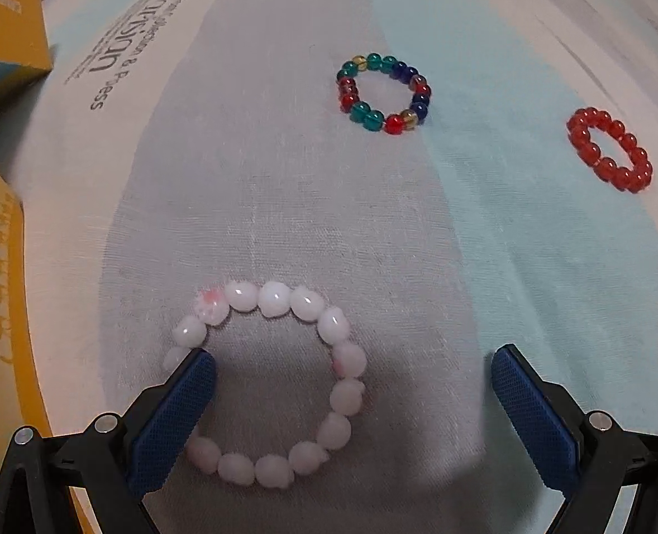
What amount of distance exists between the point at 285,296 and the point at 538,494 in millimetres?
126

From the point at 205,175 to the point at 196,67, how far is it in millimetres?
103

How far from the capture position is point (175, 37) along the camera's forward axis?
0.694ft

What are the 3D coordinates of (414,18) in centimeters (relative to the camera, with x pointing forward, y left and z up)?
(22.2, -6.6, 20.4)

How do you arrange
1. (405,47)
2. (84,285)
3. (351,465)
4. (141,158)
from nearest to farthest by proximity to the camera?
(351,465), (84,285), (141,158), (405,47)

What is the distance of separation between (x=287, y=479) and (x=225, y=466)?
0.02 metres

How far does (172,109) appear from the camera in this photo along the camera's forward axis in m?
0.17

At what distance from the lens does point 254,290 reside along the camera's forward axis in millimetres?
122

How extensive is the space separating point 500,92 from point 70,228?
0.26m

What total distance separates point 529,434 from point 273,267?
0.339ft

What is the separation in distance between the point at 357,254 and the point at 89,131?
0.18 metres

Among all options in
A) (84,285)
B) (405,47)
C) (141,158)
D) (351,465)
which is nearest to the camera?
(351,465)

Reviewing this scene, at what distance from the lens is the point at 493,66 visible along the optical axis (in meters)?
0.19

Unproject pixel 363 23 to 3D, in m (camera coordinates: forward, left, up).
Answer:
(0.213, -0.023, 0.185)

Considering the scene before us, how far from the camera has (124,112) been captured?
6.62 inches

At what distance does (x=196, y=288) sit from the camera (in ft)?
0.40

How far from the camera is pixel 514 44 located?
216mm

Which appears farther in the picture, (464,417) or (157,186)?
(157,186)

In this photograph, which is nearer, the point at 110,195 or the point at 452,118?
the point at 110,195

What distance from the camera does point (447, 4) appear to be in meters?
0.25

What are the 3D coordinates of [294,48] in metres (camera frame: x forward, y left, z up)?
(0.193, 0.025, 0.143)

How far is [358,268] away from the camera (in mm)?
128
